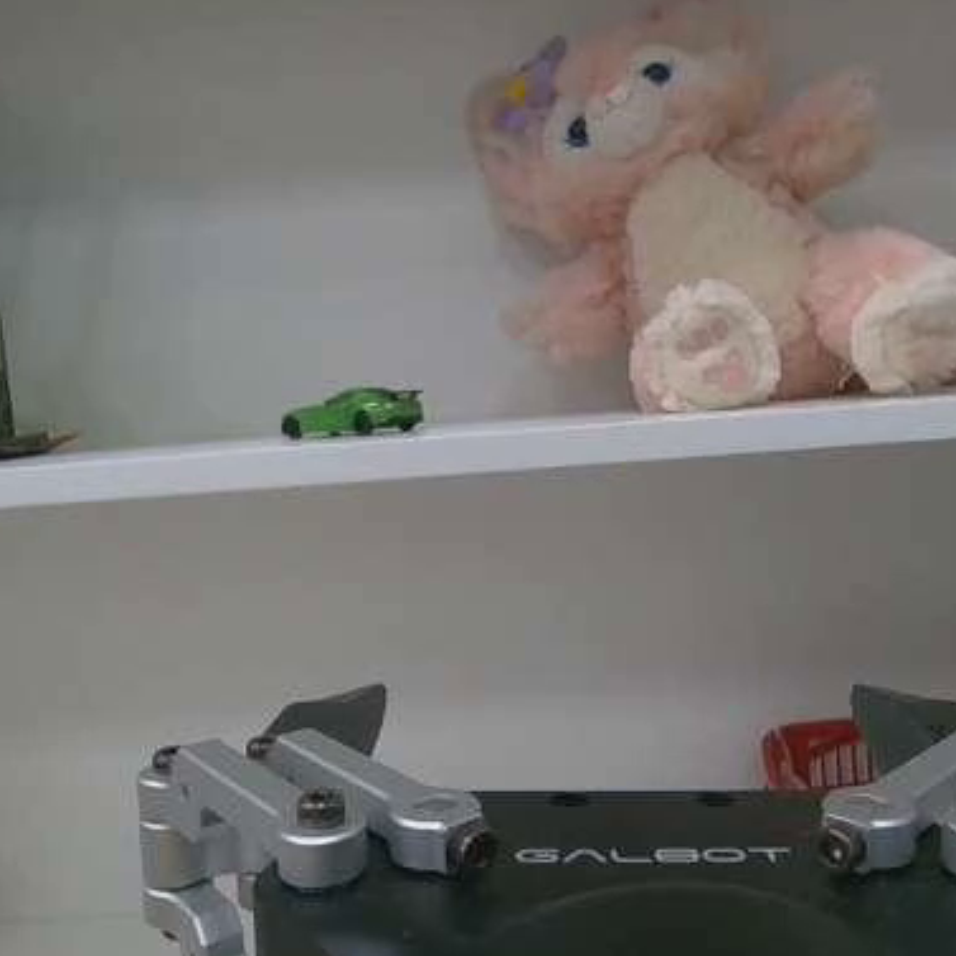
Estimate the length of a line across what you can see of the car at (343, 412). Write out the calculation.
True size ~ 7.8 cm
Edge pixels: (283, 417), (423, 406)
Size in pixels = sqrt((423 - 283)**2 + (417 - 406)**2) = 140 px
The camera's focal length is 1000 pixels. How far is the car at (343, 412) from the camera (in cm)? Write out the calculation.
Depth = focal length * true size / size in pixels = 1000 * 7.8 / 140 = 55.7 cm
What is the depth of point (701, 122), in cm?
56.9
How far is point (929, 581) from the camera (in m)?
0.697
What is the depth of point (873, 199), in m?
0.672
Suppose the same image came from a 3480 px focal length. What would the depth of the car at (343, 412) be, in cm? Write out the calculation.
Depth = focal length * true size / size in pixels = 3480 * 7.8 / 140 = 193.9 cm
